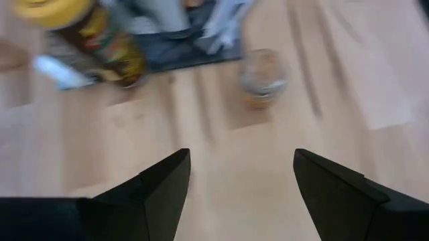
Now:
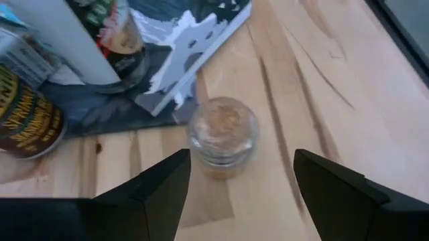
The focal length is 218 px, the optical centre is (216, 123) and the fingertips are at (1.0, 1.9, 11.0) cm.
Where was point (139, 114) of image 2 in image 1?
[198, 54]
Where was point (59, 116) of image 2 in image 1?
[143, 57]
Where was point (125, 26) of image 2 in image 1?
out of view
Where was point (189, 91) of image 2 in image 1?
[236, 34]
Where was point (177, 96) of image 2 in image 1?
[226, 39]
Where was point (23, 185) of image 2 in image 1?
[126, 106]
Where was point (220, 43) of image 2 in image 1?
out of view
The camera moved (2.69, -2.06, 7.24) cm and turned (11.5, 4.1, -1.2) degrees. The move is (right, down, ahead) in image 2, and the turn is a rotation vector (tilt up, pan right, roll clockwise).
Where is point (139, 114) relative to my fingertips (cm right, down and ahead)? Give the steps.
In image 1: (198, 54)
Lens distortion: small
Without the rotation = (198, 54) rotated by (-11.5, -4.1, 1.2) degrees = (184, 99)
Shift in x = 184 - 139 = 45 px
Pixels from centre = 184 - 216 = -32 px
Depth = (focal length * move right - pixels from centre * move ahead) / shift = (218 * 2.69 - (-32) * 7.24) / 45 = (586.42 - (-231.68)) / 45 = 818.1 / 45 = 18.2 cm
Right of the camera = (x - centre x) * depth / focal length = (139 - 216) * 18.2 / 218 = -6.4 cm
Down from the camera = (y - centre y) * depth / focal length = (114 - 123) * 18.2 / 218 = -0.8 cm
From the fingertips = (right, down, depth) - fingertips = (-6.4, -0.8, 18.2) - (1.0, 1.9, 11.0) = (-7.4, -2.7, 7.2) cm
If I closed now, would that point be between the fingertips? no
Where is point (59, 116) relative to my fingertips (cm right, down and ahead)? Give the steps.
In image 1: (143, 57)
Lens distortion: small
Without the rotation = (143, 57) rotated by (-11.5, -4.1, 1.2) degrees = (129, 100)
Shift in x = 129 - 59 = 70 px
Pixels from centre = 129 - 216 = -87 px
Depth = (focal length * move right - pixels from centre * move ahead) / shift = (218 * 2.69 - (-87) * 7.24) / 70 = (586.42 - (-629.88)) / 70 = 1216.3 / 70 = 17.4 cm
Right of the camera: about -12.7 cm
Down from the camera: about -0.6 cm
From the fingertips = (right, down, depth) - fingertips = (-12.7, -0.6, 17.4) - (1.0, 1.9, 11.0) = (-13.7, -2.5, 6.4) cm
If I closed now, would that point be between the fingertips? no
